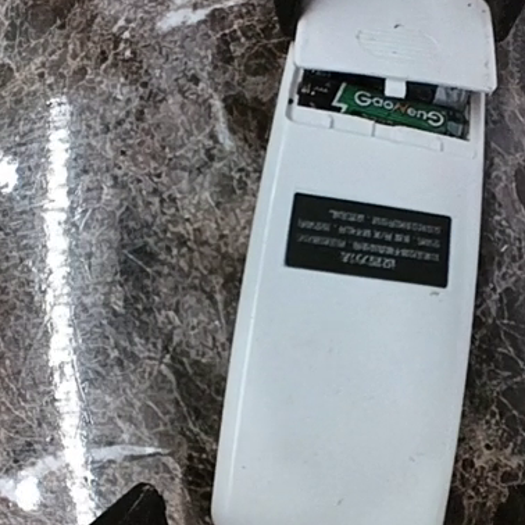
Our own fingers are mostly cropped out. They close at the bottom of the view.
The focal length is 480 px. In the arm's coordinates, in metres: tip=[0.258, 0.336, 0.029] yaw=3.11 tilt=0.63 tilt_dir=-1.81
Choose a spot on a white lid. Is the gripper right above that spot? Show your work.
White lid: pixel (377, 22)
Spot straight below the gripper: (332, 513)
Error right in the image ~ 0.010 m
Error up in the image ~ 0.112 m
Image right, in the arm's axes = (cos(yaw), sin(yaw)) = (cos(3.11), sin(3.11)) = (-1.000, 0.032)
Image up, in the arm's axes = (-sin(yaw), cos(yaw)) = (-0.032, -1.000)
Move = error right * image right + error up * image up = 0.010 * (-1.000, 0.032) + 0.112 * (-0.032, -1.000) = (-0.014, -0.112) m
New position = tip + move = (0.258, 0.336) + (-0.014, -0.112) = (0.244, 0.224) m
Distance to move = sqrt((-0.014)**2 + (-0.112)**2) = 0.113 m
Lined up (within 0.02 m)? 0.113 >= 0.02, so no
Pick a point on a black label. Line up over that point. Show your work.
Black label: pixel (336, 236)
Spot straight below the gripper: (332, 513)
Error right in the image ~ 0.001 m
Error up in the image ~ 0.061 m
Image right, in the arm's axes = (cos(yaw), sin(yaw)) = (cos(3.11), sin(3.11)) = (-1.000, 0.032)
Image up, in the arm's axes = (-sin(yaw), cos(yaw)) = (-0.032, -1.000)
Move = error right * image right + error up * image up = 0.001 * (-1.000, 0.032) + 0.061 * (-0.032, -1.000) = (-0.003, -0.061) m
New position = tip + move = (0.258, 0.336) + (-0.003, -0.061) = (0.255, 0.275) m
Distance to move = sqrt((-0.003)**2 + (-0.061)**2) = 0.061 m
Lined up before the move (within 0.02 m)? 0.061 >= 0.02, so no
